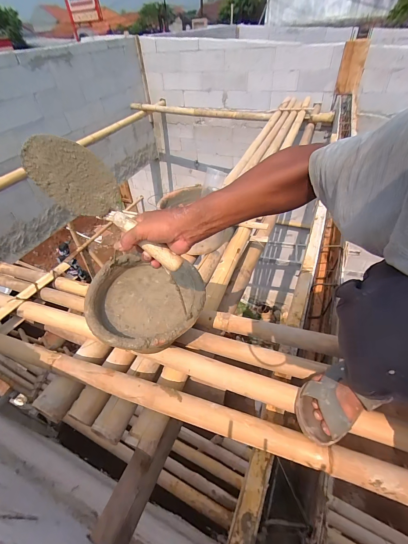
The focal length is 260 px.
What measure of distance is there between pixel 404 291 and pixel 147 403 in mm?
546

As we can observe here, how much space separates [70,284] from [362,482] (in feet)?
3.031

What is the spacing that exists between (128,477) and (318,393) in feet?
1.644

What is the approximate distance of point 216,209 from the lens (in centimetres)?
36.5

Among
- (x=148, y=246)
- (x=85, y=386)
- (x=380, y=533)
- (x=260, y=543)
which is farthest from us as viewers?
(x=380, y=533)

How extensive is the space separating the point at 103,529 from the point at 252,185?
758 millimetres

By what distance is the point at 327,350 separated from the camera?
0.637 metres

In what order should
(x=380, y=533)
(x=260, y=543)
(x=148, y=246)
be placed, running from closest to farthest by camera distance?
(x=148, y=246) < (x=260, y=543) < (x=380, y=533)

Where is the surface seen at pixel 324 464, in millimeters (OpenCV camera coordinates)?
(219, 351, 464)

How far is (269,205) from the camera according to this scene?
386 mm

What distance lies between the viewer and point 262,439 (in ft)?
1.640

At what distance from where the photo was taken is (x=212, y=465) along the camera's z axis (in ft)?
6.358

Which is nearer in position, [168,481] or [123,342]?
[123,342]

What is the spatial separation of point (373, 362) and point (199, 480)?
220.7 cm

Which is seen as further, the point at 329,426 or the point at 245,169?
the point at 245,169

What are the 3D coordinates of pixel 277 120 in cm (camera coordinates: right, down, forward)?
(70.3, -145.9, 245.7)

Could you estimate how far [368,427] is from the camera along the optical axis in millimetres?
499

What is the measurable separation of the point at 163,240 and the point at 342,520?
2.405 m

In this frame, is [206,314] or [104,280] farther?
[206,314]

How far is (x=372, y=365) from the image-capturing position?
23.6 cm

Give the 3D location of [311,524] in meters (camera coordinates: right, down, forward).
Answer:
(0.209, 0.494, 0.498)

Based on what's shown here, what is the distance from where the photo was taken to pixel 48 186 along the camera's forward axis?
1.271ft

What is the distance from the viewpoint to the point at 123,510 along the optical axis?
579 mm
